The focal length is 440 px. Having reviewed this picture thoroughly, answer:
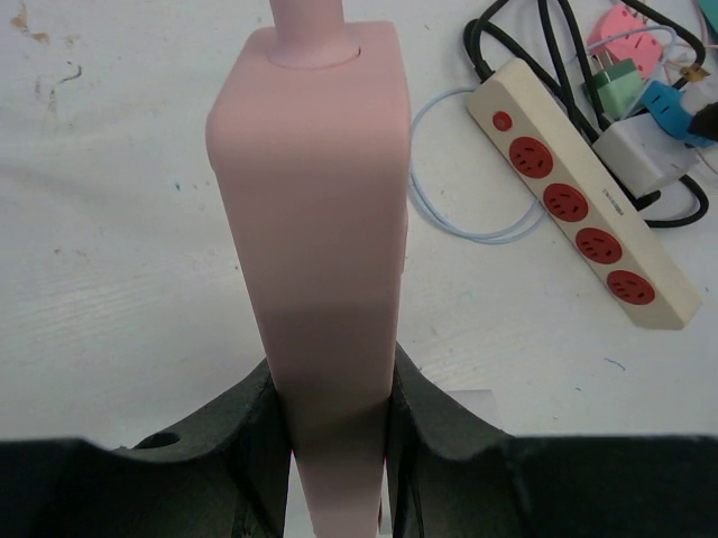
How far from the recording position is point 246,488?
0.077 meters

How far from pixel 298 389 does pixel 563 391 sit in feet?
1.008

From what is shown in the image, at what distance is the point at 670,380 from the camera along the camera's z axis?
383 millimetres

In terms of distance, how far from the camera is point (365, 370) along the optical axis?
0.099 m

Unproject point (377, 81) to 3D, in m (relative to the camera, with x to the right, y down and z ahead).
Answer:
(0.002, -0.030, 0.067)

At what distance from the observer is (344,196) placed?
67 mm

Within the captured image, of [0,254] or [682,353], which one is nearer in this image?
[0,254]

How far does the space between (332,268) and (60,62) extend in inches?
11.50

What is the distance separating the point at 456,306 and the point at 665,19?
0.342 metres

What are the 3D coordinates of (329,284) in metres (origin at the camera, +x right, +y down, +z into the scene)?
(-0.007, 0.002, 0.080)

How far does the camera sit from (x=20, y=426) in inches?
9.34

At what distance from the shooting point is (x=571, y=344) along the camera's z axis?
0.355m

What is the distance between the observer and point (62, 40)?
0.267 metres

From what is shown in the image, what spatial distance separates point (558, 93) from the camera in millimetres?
372

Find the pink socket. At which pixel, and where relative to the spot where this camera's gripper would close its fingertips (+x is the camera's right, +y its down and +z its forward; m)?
[309, 202], offset (-0.001, -0.035, -0.081)

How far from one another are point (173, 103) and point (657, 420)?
0.456 metres

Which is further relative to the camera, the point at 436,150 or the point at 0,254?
the point at 436,150

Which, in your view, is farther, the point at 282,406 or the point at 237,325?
the point at 237,325
